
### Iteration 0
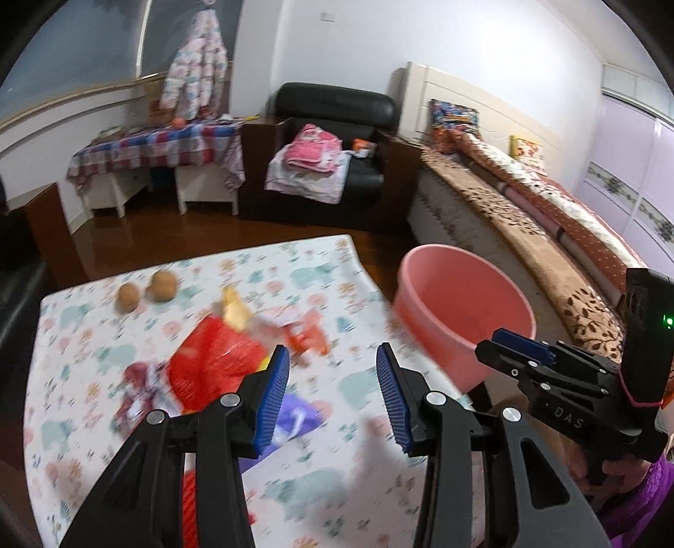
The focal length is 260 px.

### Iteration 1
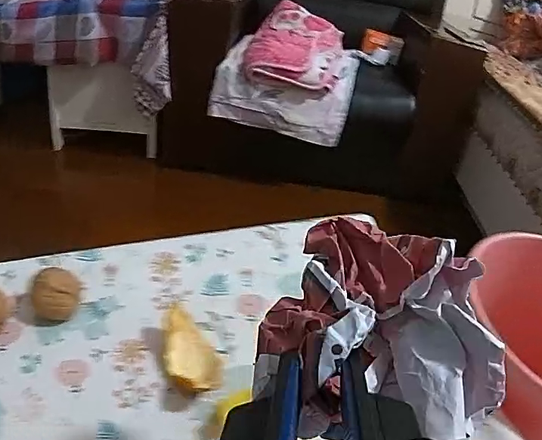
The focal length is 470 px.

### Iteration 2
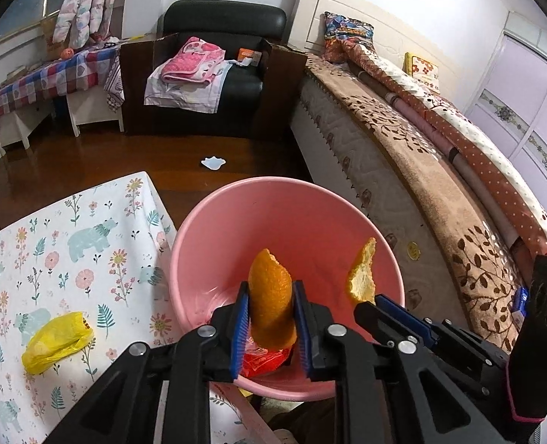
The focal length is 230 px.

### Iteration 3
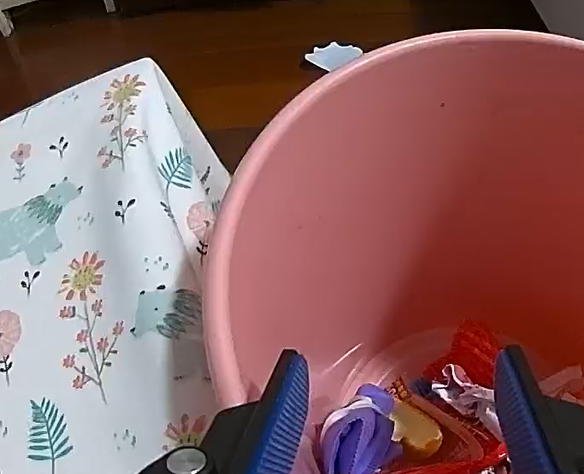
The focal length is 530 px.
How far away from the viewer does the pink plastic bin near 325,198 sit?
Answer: 197 mm
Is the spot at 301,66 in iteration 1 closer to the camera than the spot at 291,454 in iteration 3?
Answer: no
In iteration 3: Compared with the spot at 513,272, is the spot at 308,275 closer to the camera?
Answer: yes
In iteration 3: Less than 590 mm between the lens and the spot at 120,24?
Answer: no
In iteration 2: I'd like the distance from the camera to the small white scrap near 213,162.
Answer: 1049 mm
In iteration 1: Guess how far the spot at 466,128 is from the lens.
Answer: 1310 mm
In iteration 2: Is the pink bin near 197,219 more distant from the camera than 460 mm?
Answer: no
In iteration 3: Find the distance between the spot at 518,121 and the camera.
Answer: 221 mm
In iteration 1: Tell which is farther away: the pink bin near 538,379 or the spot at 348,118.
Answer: the spot at 348,118
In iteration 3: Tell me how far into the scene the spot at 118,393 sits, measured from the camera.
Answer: 166 mm
